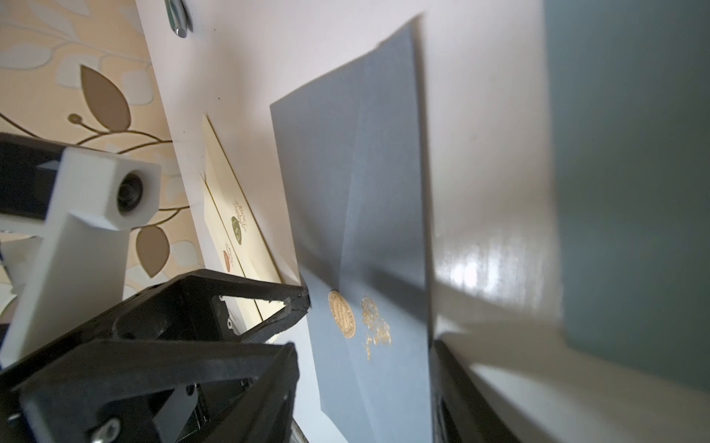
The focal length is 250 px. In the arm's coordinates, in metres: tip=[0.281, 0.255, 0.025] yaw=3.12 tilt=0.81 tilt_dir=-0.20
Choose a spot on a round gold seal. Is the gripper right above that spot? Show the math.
Round gold seal: at (341, 311)
Where the gripper would land: (395, 331)
Gap right in the image: about -0.039 m
Gap up in the image: about -0.014 m (measured in the arm's xy plane; from this camera angle, the point appears above the landing spot)
Image right, in the arm's axes = (cos(yaw), sin(yaw)) = (cos(3.12), sin(3.12)) = (-1.000, 0.022)
Image up, in the arm's axes = (-sin(yaw), cos(yaw)) = (-0.022, -1.000)
Move = gap right * image right + gap up * image up = -0.039 * (-1.000, 0.022) + (-0.014) * (-0.022, -1.000) = (0.039, 0.013) m
New position = tip + move = (0.281, 0.255) + (0.039, 0.013) = (0.320, 0.268) m
Length of the move = sqrt(0.039^2 + 0.013^2) = 0.041 m
Lined up (within 0.02 m)? 0.041 >= 0.02, so no
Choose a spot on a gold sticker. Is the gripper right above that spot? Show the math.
Gold sticker: at (375, 323)
Where the gripper would land: (395, 331)
Gap right in the image: about -0.012 m
Gap up in the image: about -0.004 m
Image right, in the arm's axes = (cos(yaw), sin(yaw)) = (cos(3.12), sin(3.12)) = (-1.000, 0.022)
Image up, in the arm's axes = (-sin(yaw), cos(yaw)) = (-0.022, -1.000)
Move = gap right * image right + gap up * image up = -0.012 * (-1.000, 0.022) + (-0.004) * (-0.022, -1.000) = (0.012, 0.004) m
New position = tip + move = (0.281, 0.255) + (0.012, 0.004) = (0.293, 0.259) m
Length of the move = sqrt(0.012^2 + 0.004^2) = 0.013 m
Lined up (within 0.02 m)? 0.013 < 0.02, so yes
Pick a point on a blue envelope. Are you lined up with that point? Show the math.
Blue envelope: at (346, 122)
Where the gripper would land: (395, 331)
Gap right in the image: about -0.028 m
Gap up in the image: about 0.079 m
Image right, in the arm's axes = (cos(yaw), sin(yaw)) = (cos(3.12), sin(3.12)) = (-1.000, 0.022)
Image up, in the arm's axes = (-sin(yaw), cos(yaw)) = (-0.022, -1.000)
Move = gap right * image right + gap up * image up = -0.028 * (-1.000, 0.022) + 0.079 * (-0.022, -1.000) = (0.026, -0.080) m
New position = tip + move = (0.281, 0.255) + (0.026, -0.080) = (0.307, 0.175) m
Length of the move = sqrt(0.026^2 + (-0.080)^2) = 0.084 m
Lined up (within 0.02 m)? 0.084 >= 0.02, so no
